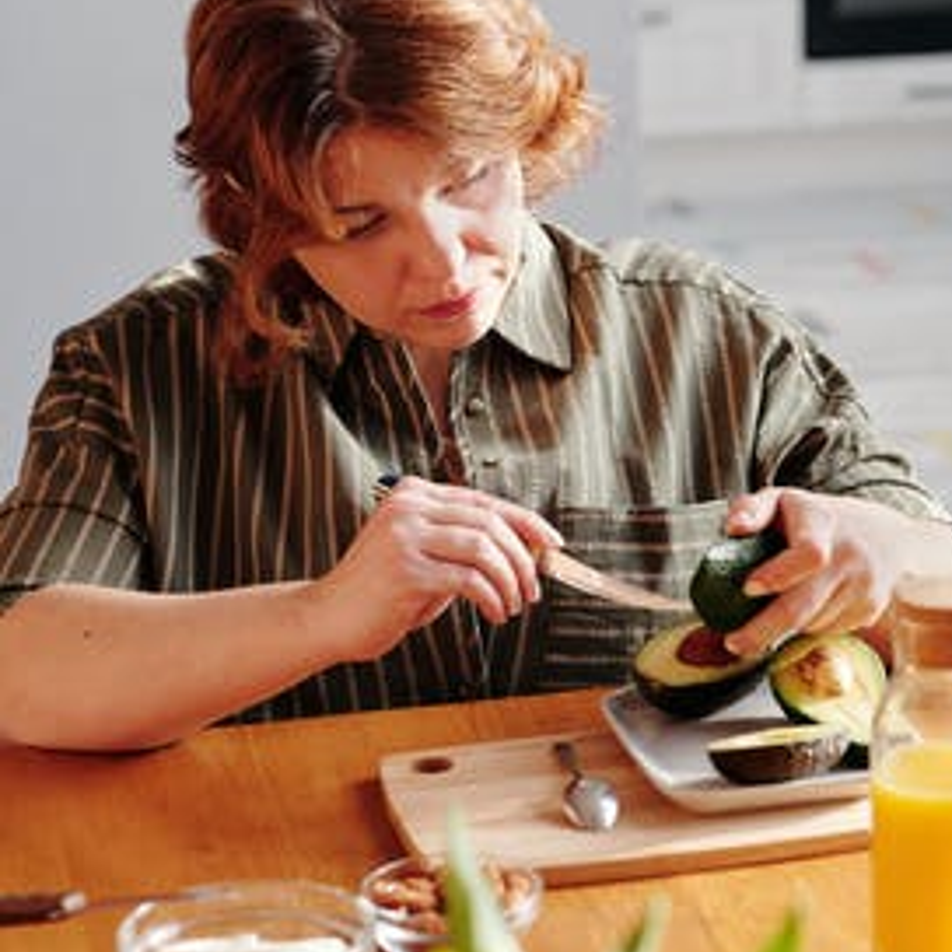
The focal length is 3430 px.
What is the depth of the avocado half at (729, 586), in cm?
195.3
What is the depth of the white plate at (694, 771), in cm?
192.5
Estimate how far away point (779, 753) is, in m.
1.887
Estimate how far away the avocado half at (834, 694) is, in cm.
192.9
